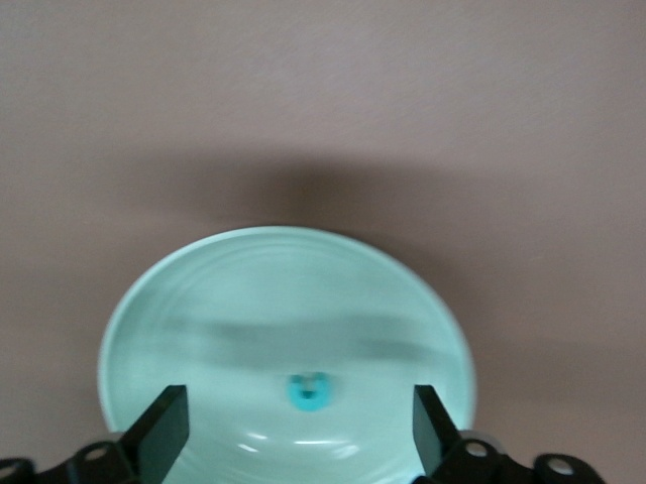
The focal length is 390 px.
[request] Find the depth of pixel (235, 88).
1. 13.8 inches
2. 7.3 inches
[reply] 2. 7.3 inches
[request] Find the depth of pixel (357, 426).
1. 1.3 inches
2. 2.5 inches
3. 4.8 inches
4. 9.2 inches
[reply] 4. 9.2 inches
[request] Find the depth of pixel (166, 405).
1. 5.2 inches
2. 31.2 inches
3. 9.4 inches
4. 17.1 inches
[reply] 1. 5.2 inches
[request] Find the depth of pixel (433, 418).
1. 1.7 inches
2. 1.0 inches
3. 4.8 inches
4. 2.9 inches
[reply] 3. 4.8 inches
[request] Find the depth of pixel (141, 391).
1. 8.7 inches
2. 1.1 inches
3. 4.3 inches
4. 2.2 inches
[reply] 1. 8.7 inches
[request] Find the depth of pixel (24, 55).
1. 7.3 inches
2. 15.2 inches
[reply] 1. 7.3 inches
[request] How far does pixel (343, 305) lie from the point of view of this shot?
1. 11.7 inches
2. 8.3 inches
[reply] 2. 8.3 inches
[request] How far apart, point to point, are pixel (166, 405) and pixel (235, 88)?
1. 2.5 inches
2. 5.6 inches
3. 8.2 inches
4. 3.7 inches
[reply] 2. 5.6 inches
